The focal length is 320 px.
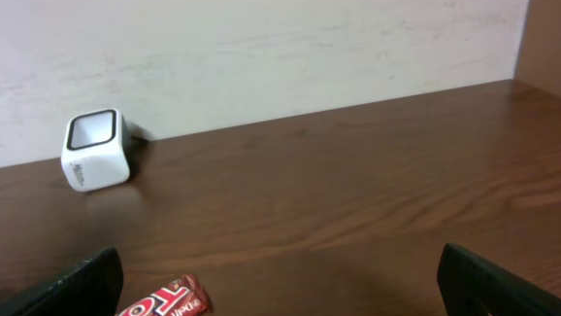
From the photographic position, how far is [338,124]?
1.830 ft

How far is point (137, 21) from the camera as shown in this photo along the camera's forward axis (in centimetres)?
49.5

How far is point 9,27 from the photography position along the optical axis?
47.8cm

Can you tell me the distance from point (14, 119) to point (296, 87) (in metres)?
0.51

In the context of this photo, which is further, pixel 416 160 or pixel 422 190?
pixel 416 160

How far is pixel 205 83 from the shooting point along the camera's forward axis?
0.56 metres

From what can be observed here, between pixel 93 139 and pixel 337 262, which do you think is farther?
pixel 93 139

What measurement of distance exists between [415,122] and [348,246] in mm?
303

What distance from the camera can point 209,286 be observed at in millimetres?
293

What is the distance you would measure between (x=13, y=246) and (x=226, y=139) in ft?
1.08

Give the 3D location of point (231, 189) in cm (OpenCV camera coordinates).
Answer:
(-6.7, 4.2, 42.8)

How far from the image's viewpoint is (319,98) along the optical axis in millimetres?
600

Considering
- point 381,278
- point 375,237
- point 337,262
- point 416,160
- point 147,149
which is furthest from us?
point 147,149

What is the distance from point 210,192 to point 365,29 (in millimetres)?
382

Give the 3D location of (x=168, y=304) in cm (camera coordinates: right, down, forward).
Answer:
(-9.2, 12.0, 25.5)

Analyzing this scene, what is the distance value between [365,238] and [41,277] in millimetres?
345

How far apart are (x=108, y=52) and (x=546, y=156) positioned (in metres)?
0.66

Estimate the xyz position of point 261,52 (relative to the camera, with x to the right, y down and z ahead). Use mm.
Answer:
(-33, -183, 544)

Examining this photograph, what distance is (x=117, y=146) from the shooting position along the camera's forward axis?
0.45 m

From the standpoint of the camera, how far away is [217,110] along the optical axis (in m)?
0.58

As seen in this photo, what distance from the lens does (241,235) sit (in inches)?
13.63

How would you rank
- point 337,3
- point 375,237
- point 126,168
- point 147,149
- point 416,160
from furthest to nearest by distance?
point 147,149 → point 337,3 → point 126,168 → point 416,160 → point 375,237

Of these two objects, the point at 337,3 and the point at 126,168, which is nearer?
the point at 126,168
